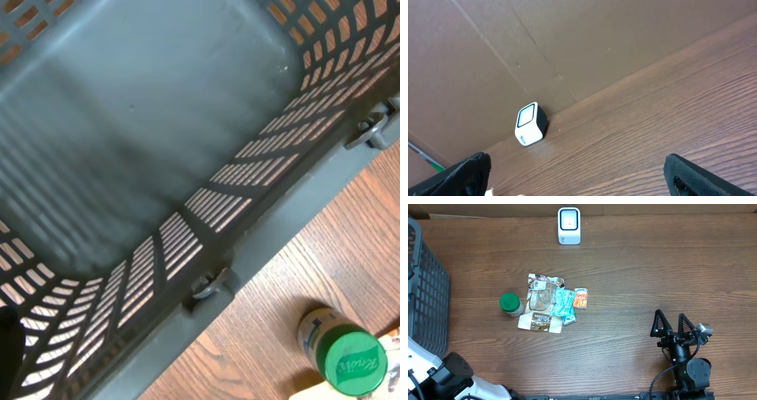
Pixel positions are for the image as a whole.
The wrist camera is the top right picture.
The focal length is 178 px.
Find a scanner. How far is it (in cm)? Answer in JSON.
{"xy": [531, 125], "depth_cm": 55.9}
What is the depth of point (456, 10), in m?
0.550
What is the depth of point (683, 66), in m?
0.469
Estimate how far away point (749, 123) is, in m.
0.254
